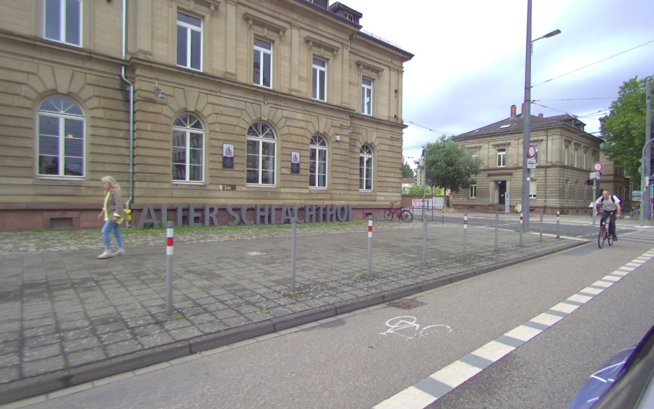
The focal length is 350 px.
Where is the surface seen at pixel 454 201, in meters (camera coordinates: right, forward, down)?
(17.72, 49.90, -0.40)

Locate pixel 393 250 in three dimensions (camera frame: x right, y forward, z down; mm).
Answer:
(1802, 9645, 1196)

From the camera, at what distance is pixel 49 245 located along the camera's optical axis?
28.1ft

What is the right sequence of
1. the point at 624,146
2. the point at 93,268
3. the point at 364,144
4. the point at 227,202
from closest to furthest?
the point at 93,268
the point at 227,202
the point at 364,144
the point at 624,146

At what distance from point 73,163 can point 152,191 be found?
2657 millimetres

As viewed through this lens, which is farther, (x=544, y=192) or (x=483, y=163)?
(x=483, y=163)

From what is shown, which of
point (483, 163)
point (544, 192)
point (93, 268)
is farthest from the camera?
point (483, 163)

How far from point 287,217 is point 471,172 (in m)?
33.5

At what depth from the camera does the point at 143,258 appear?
737cm

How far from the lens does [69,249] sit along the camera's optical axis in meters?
8.29

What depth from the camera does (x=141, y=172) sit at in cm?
1273

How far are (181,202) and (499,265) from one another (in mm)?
11092

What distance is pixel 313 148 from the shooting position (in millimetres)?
18254

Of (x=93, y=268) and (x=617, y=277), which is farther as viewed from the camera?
(x=617, y=277)

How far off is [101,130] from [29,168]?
244cm

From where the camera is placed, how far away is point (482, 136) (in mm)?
46817

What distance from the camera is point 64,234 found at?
1063 centimetres

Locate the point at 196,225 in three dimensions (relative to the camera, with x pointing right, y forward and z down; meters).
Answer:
(-4.97, 13.42, 0.78)

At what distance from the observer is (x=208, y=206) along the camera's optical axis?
13774 millimetres

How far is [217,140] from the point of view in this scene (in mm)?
14476

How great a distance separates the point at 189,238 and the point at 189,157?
180 inches

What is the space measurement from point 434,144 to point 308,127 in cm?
2953

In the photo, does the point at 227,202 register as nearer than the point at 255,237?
No
